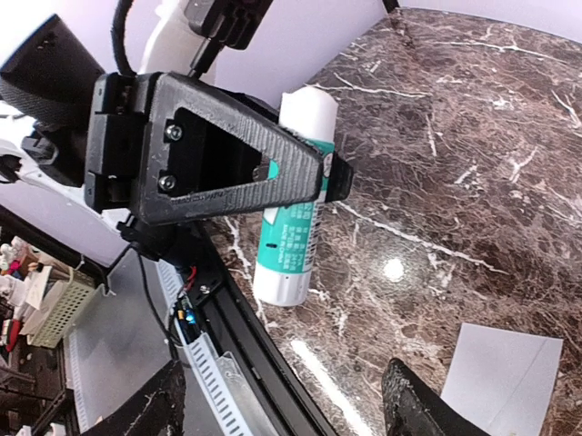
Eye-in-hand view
If the robot's other arm moved the envelope at (500, 381) into line with this gripper, toward which side of the image would it move it? Answer: left
Toward the glue stick at (289, 232): must the envelope at (500, 381) shift left or right in the frame? Answer: left
Answer farther or closer: relative to the camera, which way must the glue stick at (289, 232) move to reach the envelope at (500, 381)? Answer: farther
Considering only up and down in the image, which one takes the gripper away from the glue stick at (289, 232)? Answer: down
which vertical way in the frame should the gripper move to line up with the envelope at (500, 381)? Answer: down
